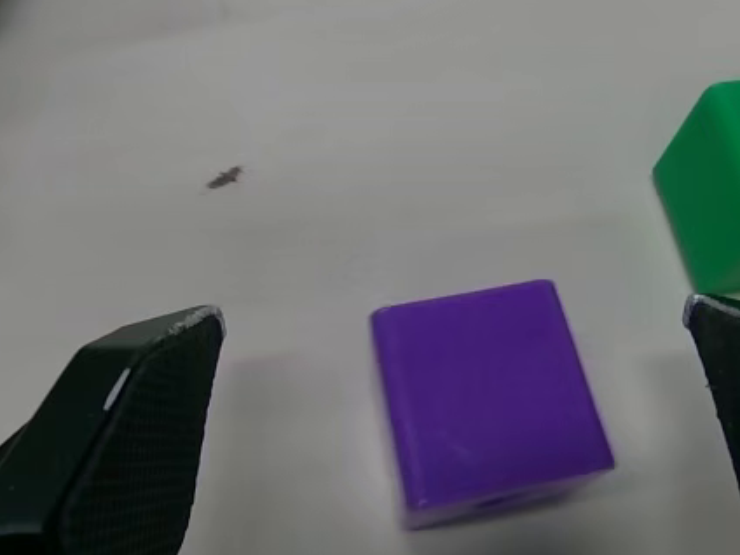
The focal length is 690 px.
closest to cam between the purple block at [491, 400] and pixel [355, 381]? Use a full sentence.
Comparing how far the purple block at [491, 400] and pixel [355, 381] are from the camera, the nearer is the purple block at [491, 400].
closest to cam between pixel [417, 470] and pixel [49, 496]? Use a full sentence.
Comparing how far pixel [417, 470] and pixel [49, 496] are from the camera, the nearer is pixel [49, 496].
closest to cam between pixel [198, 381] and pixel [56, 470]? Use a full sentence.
Comparing how far pixel [198, 381] and pixel [56, 470] are from the camera, the nearer is pixel [56, 470].
